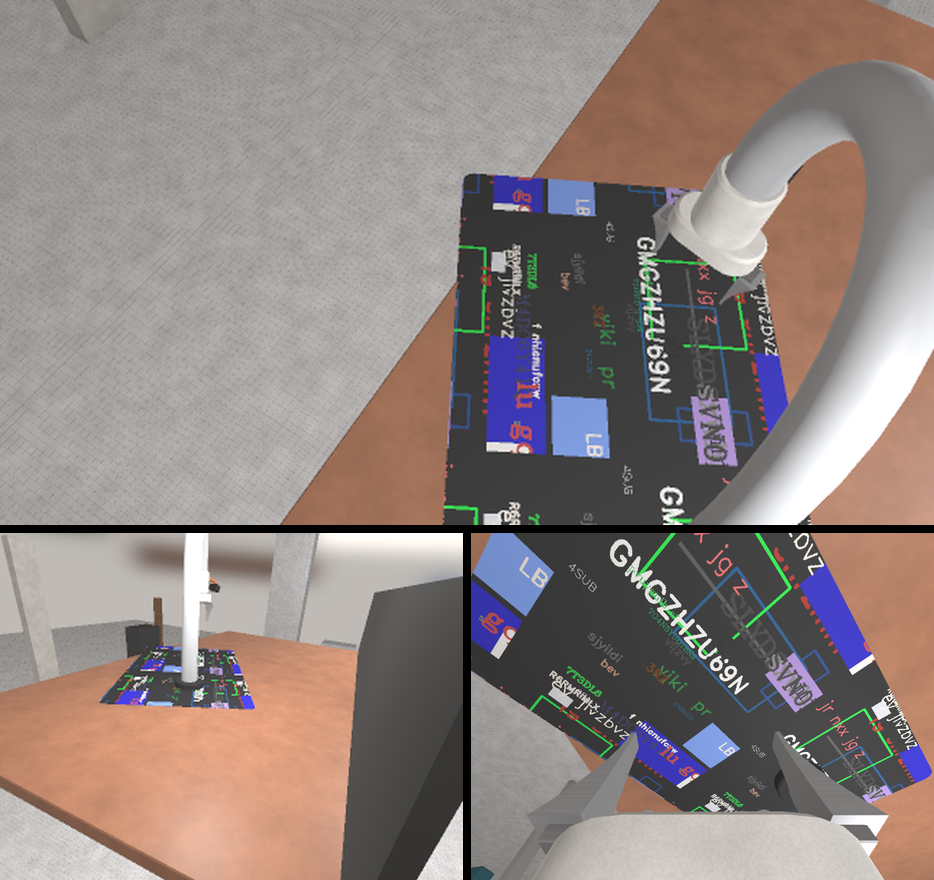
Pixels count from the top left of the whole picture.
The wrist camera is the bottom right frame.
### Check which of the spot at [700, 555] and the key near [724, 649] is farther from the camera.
The key near [724, 649].

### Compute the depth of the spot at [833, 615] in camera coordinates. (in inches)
About 9.8in.

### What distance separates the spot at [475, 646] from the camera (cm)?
About 26.5cm.

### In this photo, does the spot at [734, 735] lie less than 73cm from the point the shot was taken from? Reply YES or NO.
YES.

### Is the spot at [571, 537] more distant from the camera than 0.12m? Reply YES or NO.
YES.

